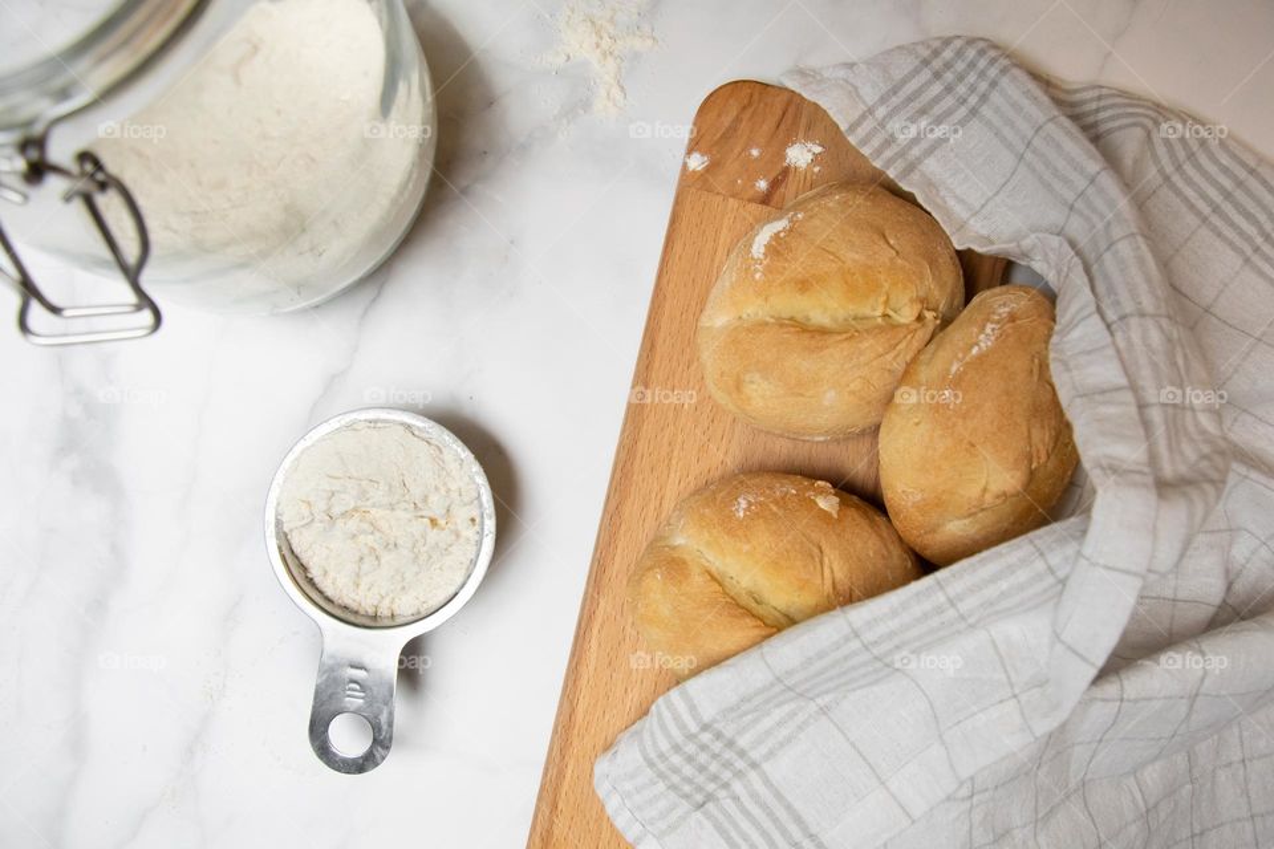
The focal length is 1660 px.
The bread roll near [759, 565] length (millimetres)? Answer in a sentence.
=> Tip to tip, the bread roll near [759, 565] measures about 91 mm.
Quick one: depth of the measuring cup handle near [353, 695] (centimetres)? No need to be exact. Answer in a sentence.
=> Along the camera's viewing axis, the measuring cup handle near [353, 695] is 60 cm out.
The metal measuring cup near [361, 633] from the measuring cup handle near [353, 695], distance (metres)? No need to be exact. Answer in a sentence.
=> Going straight from the metal measuring cup near [361, 633] to the measuring cup handle near [353, 695] covers 0.02 m.
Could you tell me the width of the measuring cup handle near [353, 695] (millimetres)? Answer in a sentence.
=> The width across the measuring cup handle near [353, 695] works out to 28 mm.
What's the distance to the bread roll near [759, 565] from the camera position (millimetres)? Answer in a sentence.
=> The bread roll near [759, 565] is at a depth of 561 mm.
